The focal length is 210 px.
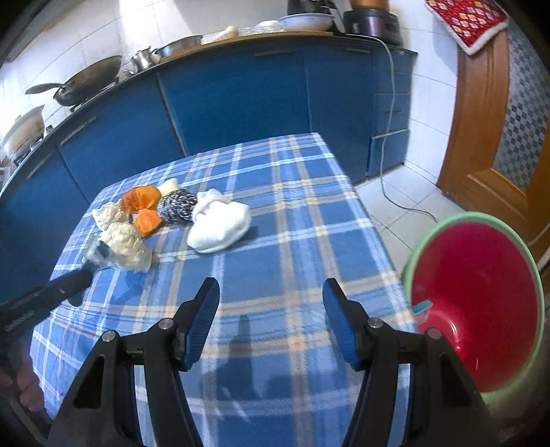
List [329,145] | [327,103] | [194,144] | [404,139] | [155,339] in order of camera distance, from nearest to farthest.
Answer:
[155,339]
[194,144]
[327,103]
[329,145]
[404,139]

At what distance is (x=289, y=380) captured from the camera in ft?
0.390

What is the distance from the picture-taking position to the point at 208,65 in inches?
17.84

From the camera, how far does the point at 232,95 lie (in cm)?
54.9

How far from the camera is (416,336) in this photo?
0.065 meters

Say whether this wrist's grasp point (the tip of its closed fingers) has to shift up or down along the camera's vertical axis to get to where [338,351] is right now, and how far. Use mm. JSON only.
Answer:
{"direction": "down", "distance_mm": 52}

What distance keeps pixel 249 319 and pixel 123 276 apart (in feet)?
0.583

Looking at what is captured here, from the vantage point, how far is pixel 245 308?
166 mm

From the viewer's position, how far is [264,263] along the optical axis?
0.639 ft

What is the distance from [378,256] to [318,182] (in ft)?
0.430

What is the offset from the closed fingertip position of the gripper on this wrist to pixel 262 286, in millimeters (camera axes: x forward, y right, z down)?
(49, -10, 15)

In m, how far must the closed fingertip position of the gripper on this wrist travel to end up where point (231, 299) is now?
0.063

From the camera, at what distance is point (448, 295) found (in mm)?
297

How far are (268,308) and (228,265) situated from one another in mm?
62

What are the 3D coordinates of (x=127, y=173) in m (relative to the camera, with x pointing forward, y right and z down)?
(0.534, -0.458, -0.170)

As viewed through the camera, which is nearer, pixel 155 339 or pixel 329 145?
pixel 155 339

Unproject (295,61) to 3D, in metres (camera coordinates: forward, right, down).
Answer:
(0.547, 0.077, -0.560)

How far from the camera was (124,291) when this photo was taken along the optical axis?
0.195 meters

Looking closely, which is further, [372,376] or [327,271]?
[327,271]

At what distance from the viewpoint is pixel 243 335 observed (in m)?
0.149

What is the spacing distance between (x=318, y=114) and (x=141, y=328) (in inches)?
32.92

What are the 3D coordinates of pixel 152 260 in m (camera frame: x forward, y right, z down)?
(0.222, -0.143, 0.040)

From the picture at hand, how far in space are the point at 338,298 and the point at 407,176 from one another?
4.500 ft

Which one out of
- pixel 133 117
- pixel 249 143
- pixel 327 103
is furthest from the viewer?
pixel 327 103

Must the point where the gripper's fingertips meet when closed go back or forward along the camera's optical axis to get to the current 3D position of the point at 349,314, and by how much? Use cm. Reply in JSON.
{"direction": "back", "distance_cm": 4.8}

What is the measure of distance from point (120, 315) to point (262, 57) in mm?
719

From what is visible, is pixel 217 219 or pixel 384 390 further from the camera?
pixel 217 219
